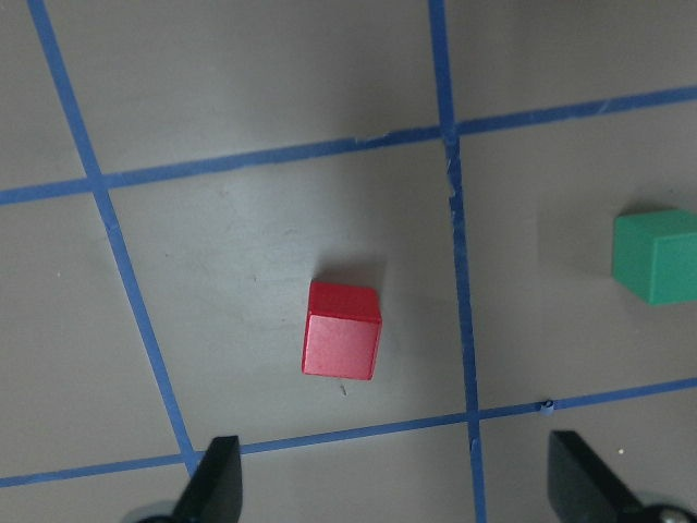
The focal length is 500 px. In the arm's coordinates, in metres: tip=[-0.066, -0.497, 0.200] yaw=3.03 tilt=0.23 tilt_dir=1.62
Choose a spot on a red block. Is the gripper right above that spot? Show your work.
Red block: pixel (344, 320)
Where the gripper would land: (358, 244)
Gap right in the image ≈ -0.012 m
Gap up in the image ≈ -0.036 m
Image right, in the arm's axes = (cos(yaw), sin(yaw)) = (cos(3.03), sin(3.03)) = (-0.994, 0.111)
Image up, in the arm's axes = (-sin(yaw), cos(yaw)) = (-0.111, -0.994)
Move = gap right × image right + gap up × image up = -0.012 × (-0.994, 0.111) + (-0.036) × (-0.111, -0.994) = (0.016, 0.034) m
Goal = tip + move = (-0.066, -0.497) + (0.016, 0.034) = (-0.050, -0.463) m
Length of the move = √(0.016² + 0.034²) = 0.038 m
Lined up (within 0.02 m)? 0.038 ≥ 0.02, so no
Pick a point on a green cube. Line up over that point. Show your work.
Green cube: pixel (655, 258)
Where the gripper would land: (358, 244)
Gap right in the image ≈ 0.186 m
Gap up in the image ≈ 0.000 m
Image right, in the arm's axes = (cos(yaw), sin(yaw)) = (cos(3.03), sin(3.03)) = (-0.994, 0.111)
Image up, in the arm's axes = (-sin(yaw), cos(yaw)) = (-0.111, -0.994)
Move = gap right × image right + gap up × image up = 0.186 × (-0.994, 0.111) + 0.000 × (-0.111, -0.994) = (-0.185, 0.021) m
Goal = tip + move = (-0.066, -0.497) + (-0.185, 0.021) = (-0.251, -0.476) m
Length of the move = √((-0.185)² + 0.021²) = 0.186 m
Lined up to begin with (within 0.02 m)? 0.186 ≥ 0.02, so no
